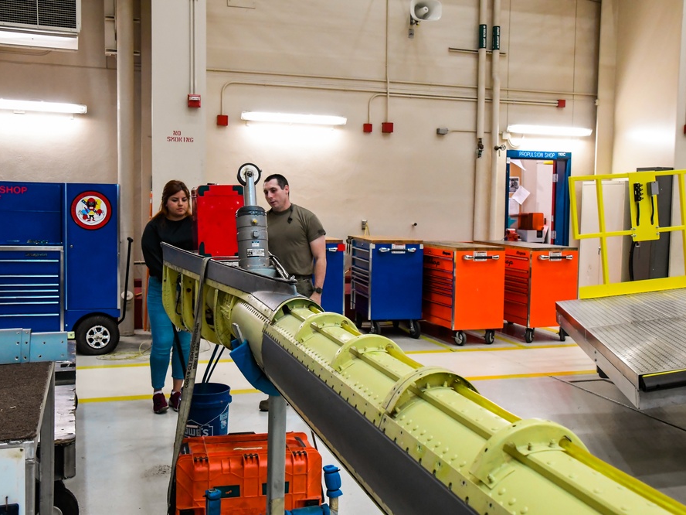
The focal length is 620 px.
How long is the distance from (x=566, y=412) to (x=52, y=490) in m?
3.63

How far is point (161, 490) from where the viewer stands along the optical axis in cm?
327

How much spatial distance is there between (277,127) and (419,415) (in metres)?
7.19

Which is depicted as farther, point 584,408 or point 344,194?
point 344,194

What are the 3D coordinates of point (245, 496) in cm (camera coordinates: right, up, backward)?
(-42, -103, -270)

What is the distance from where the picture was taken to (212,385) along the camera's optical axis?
3476 mm

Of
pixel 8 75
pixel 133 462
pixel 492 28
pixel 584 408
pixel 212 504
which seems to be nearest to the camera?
pixel 212 504

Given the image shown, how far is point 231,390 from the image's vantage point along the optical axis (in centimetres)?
506

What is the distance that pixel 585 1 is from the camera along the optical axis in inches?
358

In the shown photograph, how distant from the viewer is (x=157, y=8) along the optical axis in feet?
20.9

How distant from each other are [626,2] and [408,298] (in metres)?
5.59

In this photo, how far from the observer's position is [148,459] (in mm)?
3666

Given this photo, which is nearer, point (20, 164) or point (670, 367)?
point (670, 367)

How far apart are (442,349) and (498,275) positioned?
41.6 inches

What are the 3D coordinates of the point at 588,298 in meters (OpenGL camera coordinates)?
(1.93, -0.32, -4.84)

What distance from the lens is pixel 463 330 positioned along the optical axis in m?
7.18

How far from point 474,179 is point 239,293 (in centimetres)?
697

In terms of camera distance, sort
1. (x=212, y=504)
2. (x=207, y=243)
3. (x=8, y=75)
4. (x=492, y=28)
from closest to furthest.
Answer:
1. (x=212, y=504)
2. (x=207, y=243)
3. (x=8, y=75)
4. (x=492, y=28)

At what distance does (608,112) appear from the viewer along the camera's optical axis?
30.2ft

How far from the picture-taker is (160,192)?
6211mm

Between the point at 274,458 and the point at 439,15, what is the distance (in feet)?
22.6

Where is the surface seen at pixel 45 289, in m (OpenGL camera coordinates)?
(-2.80, -0.30, -5.92)

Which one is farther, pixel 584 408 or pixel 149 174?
pixel 149 174
